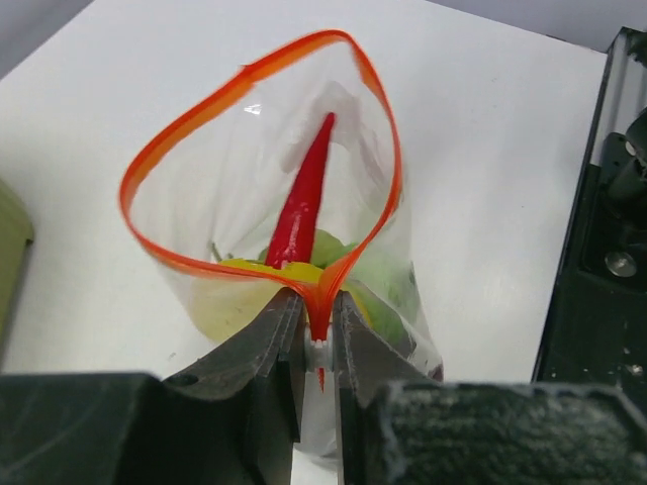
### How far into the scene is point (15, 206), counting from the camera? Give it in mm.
It's about 417 mm away.

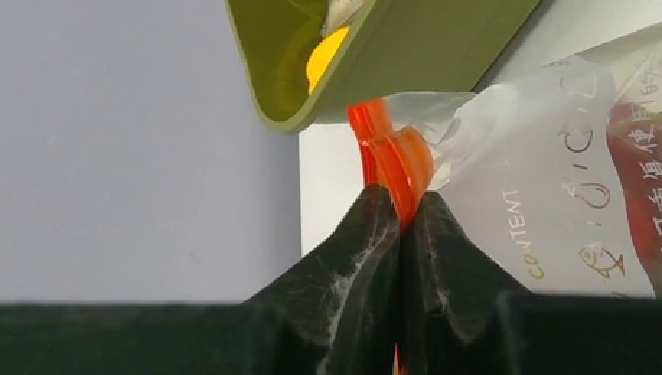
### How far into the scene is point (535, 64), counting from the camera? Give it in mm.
It's about 472 mm away.

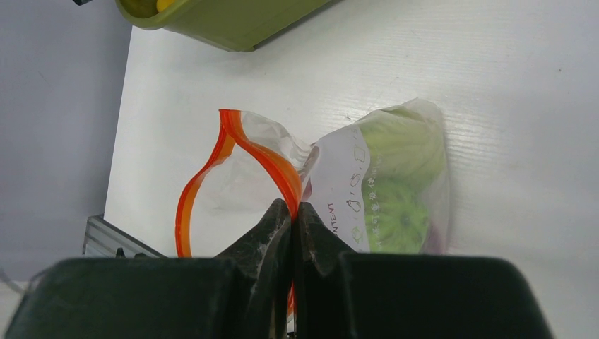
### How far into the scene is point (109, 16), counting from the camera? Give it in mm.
It's about 598 mm away.

